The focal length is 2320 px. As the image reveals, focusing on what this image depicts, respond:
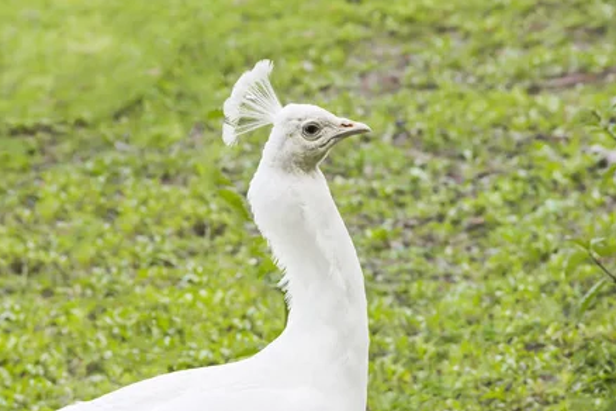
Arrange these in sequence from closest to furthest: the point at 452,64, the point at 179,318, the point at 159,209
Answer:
1. the point at 179,318
2. the point at 159,209
3. the point at 452,64

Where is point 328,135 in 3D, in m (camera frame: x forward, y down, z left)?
(8.51, -0.26, -0.07)

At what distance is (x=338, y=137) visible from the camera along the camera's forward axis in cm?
856

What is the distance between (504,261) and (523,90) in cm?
495

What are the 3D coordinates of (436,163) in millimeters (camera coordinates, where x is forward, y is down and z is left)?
(17970, -321, -995)

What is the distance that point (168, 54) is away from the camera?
870 inches

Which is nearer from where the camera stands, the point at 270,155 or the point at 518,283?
the point at 270,155

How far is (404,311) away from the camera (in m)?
14.3

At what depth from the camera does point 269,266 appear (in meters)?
10.0

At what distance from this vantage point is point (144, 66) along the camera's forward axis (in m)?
21.9

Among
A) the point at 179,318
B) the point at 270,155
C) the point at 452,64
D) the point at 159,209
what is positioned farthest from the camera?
the point at 452,64

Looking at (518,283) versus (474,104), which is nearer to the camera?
(518,283)

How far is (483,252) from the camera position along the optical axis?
15705 mm

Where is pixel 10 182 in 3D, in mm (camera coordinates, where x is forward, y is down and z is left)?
(18703, -187, 2401)

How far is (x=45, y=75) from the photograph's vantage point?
873 inches

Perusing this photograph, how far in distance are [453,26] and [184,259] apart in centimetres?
725

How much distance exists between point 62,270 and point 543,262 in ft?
11.0

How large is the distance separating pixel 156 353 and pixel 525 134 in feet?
18.9

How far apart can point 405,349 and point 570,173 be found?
4.04 meters

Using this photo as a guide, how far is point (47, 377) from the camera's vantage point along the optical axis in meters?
13.3

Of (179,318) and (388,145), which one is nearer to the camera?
(179,318)

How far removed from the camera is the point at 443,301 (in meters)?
14.4

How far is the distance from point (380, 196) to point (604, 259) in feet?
9.03
